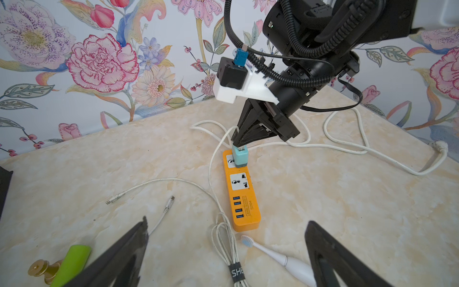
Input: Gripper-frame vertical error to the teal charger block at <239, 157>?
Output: down 85 mm
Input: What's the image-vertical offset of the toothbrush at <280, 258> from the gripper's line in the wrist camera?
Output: down 192 mm
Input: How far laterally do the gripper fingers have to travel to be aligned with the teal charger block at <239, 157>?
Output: right 24 mm
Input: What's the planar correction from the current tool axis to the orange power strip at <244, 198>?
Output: right 32 mm, then down 138 mm
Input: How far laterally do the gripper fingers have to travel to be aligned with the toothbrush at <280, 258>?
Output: right 87 mm
